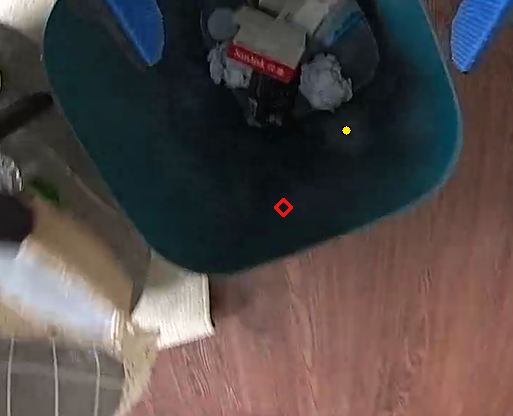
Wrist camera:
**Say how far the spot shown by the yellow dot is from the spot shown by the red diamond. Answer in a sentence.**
As the crow flies, the spot shown by the yellow dot to the spot shown by the red diamond is 12.8 centimeters.

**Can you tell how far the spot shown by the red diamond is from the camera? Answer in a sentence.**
The camera sees the spot shown by the red diamond at a depth of 34.6 centimeters.

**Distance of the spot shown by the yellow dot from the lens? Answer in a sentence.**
The distance from the camera to the spot shown by the yellow dot is 42.5 centimeters.

